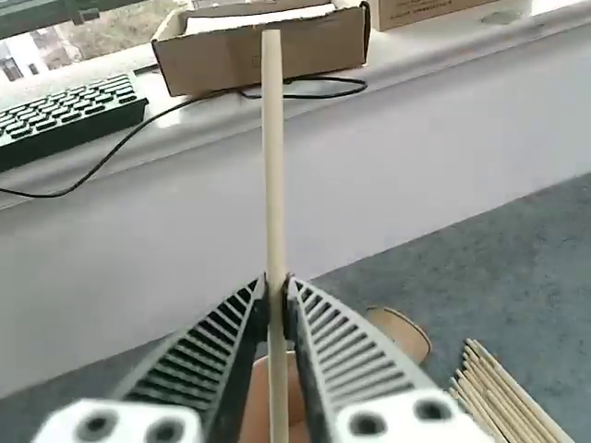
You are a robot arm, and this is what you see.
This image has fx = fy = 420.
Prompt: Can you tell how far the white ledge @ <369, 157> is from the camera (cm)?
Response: 48.4 cm.

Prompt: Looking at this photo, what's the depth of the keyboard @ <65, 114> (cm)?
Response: 36.1 cm.

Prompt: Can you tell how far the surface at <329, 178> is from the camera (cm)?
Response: 48.2 cm.

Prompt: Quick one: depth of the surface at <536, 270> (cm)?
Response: 50.7 cm.

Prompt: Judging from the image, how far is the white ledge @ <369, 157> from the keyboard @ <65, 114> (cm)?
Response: 31.1 cm.

